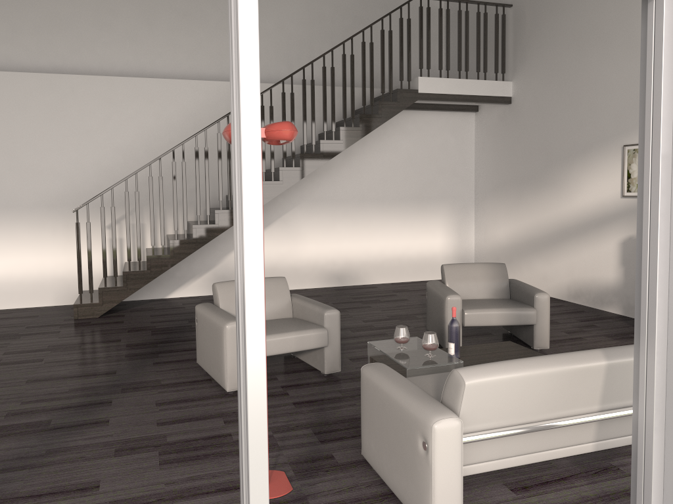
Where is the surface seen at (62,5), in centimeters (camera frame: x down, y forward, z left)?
(-321, 833, 392)

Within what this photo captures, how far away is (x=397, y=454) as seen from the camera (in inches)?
105

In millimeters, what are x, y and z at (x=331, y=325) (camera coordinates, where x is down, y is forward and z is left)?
(747, 4541, 38)

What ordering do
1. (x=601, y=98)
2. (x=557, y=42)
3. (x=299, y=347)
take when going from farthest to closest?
1. (x=557, y=42)
2. (x=601, y=98)
3. (x=299, y=347)

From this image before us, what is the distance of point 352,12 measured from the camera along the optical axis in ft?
31.8

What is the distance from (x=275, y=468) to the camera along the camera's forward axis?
10.1ft

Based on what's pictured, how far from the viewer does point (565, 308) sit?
278 inches

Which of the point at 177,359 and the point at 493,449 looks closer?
the point at 493,449

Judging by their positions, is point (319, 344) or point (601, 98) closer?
point (319, 344)

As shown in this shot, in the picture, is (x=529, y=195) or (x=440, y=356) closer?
(x=440, y=356)

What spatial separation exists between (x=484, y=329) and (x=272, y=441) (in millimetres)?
3283

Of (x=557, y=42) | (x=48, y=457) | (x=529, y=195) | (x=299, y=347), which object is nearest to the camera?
(x=48, y=457)

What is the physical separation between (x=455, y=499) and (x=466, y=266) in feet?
11.7

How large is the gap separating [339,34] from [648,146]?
8.11 m

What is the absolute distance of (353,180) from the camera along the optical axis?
882cm

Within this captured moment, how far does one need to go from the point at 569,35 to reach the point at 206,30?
206 inches

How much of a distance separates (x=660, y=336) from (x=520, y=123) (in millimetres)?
6546

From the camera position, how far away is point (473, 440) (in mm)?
2467

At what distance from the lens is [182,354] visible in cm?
526

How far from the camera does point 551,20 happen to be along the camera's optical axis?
7.60m

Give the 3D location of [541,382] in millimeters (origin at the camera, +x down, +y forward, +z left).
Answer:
(663, 2522, -886)

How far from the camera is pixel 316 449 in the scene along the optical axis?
3.31 m

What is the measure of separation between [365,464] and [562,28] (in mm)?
6344
